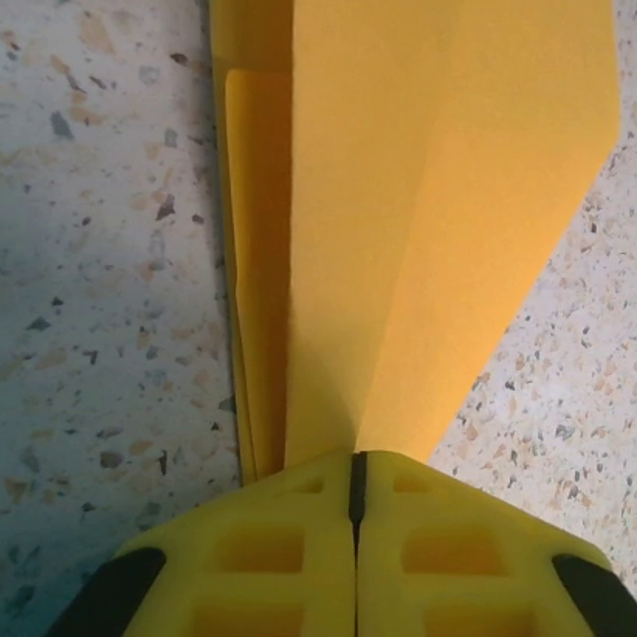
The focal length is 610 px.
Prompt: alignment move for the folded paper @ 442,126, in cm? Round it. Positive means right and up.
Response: (+1, +5)

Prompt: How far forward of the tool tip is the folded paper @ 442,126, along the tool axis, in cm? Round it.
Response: 3

